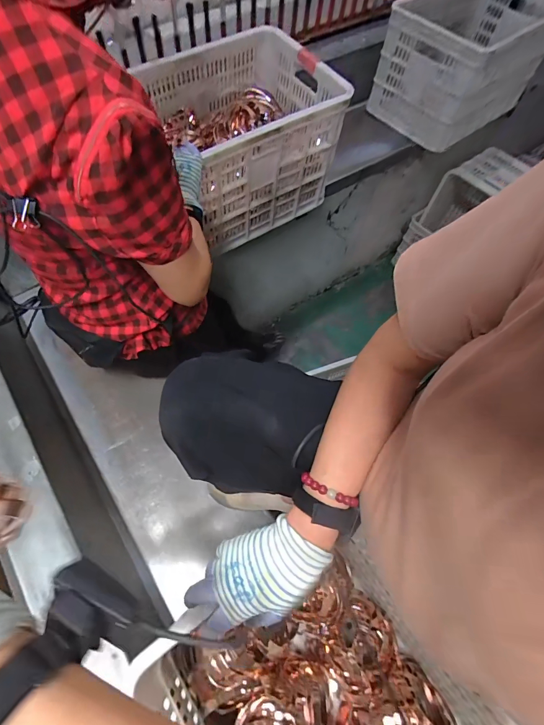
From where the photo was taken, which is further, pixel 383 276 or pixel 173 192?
pixel 383 276

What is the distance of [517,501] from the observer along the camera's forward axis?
0.198 metres

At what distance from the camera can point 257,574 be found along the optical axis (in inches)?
14.47

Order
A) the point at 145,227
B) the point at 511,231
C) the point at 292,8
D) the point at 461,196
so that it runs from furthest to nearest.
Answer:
1. the point at 461,196
2. the point at 292,8
3. the point at 145,227
4. the point at 511,231

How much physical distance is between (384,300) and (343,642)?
1.274 metres

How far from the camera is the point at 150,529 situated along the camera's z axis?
0.656 meters

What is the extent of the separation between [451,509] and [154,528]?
0.597 m

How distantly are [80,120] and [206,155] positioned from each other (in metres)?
0.377

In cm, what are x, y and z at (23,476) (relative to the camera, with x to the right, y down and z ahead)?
(-39.0, 18.1, 51.8)

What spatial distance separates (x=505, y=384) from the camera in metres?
0.206

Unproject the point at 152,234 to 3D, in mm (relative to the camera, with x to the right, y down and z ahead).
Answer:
(-148, -155, 430)

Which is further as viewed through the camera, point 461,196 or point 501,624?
point 461,196

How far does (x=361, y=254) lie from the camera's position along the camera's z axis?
1490mm

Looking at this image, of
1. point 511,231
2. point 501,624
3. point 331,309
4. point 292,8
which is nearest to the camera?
point 501,624

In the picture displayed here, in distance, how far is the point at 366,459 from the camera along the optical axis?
0.382 meters

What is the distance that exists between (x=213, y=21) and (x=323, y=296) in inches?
36.70

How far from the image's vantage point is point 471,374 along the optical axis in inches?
8.82

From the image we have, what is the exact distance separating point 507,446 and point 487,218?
170 mm

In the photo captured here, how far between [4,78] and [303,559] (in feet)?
1.794

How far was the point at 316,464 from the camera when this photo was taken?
397mm

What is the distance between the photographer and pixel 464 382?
22.7 cm

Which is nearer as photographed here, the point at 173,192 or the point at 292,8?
the point at 173,192

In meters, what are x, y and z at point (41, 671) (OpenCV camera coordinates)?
(-0.132, 0.178, 0.184)
